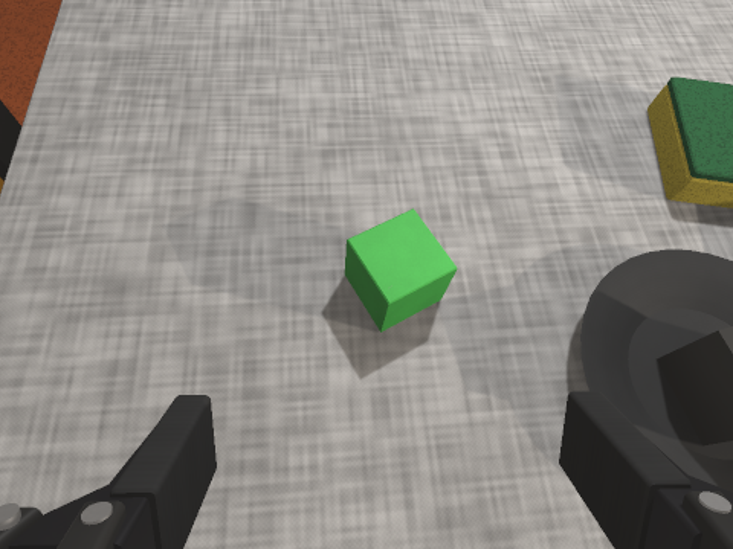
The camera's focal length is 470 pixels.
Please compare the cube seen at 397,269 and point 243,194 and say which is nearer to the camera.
the cube seen at 397,269

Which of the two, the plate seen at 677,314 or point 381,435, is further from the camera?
the plate seen at 677,314

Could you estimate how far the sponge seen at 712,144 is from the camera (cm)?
31cm

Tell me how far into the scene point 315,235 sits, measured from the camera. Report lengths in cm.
29cm

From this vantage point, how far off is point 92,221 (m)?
0.29m

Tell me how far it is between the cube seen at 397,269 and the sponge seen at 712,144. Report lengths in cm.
24cm

